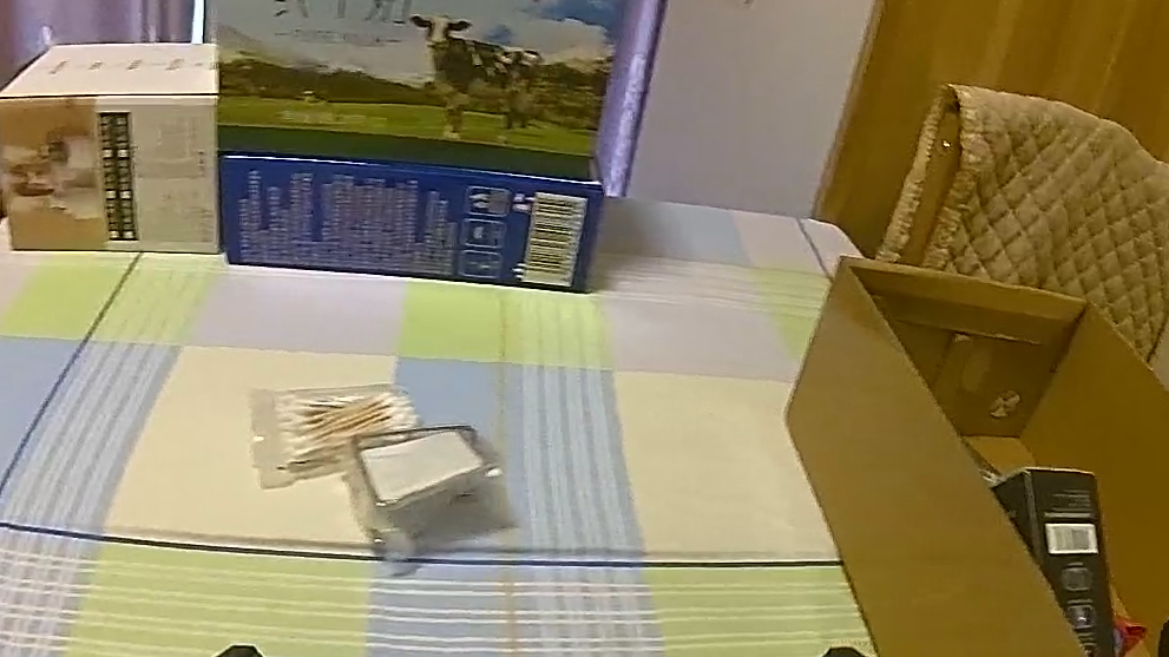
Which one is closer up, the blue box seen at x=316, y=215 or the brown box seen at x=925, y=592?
brown box
